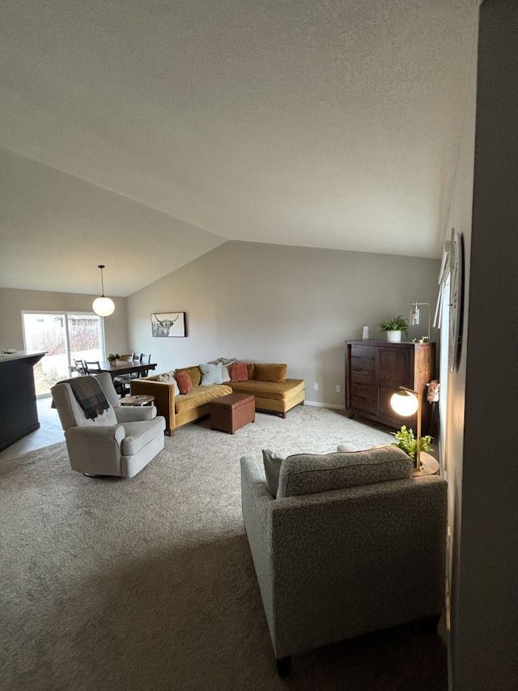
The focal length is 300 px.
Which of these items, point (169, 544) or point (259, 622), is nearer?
point (259, 622)

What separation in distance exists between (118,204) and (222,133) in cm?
266

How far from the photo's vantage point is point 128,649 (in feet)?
4.54

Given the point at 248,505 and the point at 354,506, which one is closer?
the point at 354,506

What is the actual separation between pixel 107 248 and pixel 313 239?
3427 mm

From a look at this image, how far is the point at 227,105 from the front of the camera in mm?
1539

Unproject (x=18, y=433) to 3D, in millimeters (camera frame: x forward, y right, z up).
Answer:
(3928, -3180, -1165)

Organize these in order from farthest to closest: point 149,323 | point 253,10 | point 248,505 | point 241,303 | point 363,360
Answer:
point 149,323
point 241,303
point 363,360
point 248,505
point 253,10

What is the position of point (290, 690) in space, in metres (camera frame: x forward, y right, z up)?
(1.21, 0.13, -1.41)

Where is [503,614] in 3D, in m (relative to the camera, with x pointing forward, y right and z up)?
(1.00, 0.82, -0.90)

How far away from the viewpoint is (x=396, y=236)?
3.39 m

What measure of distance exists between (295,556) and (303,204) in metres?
2.77

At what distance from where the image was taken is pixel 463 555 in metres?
1.01

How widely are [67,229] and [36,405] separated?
2.61 m

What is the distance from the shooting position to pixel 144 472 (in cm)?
305

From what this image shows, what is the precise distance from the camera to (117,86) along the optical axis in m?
1.53

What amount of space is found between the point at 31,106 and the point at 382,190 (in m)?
2.41

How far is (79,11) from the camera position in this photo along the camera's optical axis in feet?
3.64

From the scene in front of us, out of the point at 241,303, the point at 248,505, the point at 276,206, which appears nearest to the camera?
the point at 248,505

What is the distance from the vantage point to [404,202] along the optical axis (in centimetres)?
235

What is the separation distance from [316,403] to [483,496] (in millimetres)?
4512

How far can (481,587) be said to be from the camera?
3.29 ft

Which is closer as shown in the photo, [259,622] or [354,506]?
[354,506]
